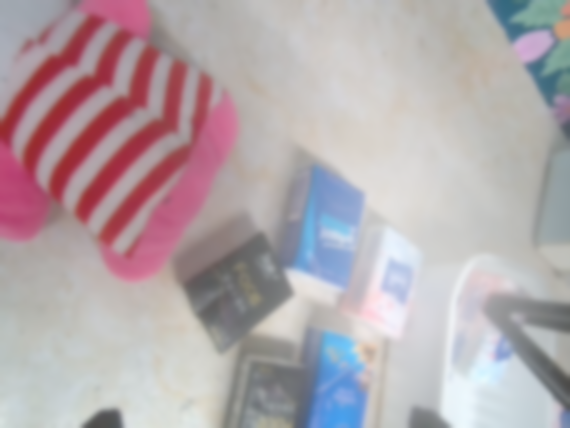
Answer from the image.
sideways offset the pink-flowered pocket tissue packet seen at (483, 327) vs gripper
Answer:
For the pink-flowered pocket tissue packet seen at (483, 327): 16.3cm to the right.
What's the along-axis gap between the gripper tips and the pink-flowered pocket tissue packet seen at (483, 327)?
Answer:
About 12.3cm.
